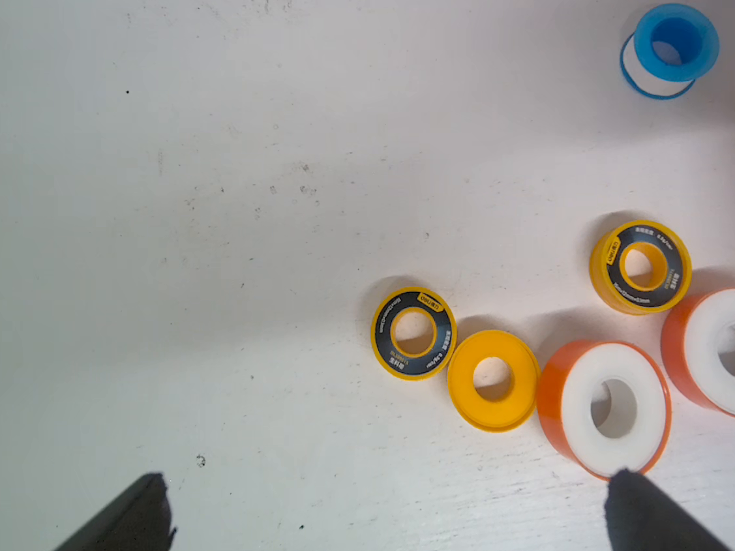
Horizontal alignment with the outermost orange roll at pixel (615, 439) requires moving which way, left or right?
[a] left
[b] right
b
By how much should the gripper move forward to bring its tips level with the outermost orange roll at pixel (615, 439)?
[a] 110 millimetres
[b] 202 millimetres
a
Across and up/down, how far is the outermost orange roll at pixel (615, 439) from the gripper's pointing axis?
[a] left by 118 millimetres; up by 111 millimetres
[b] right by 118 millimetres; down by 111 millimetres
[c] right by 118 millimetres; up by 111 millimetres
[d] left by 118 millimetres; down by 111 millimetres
b
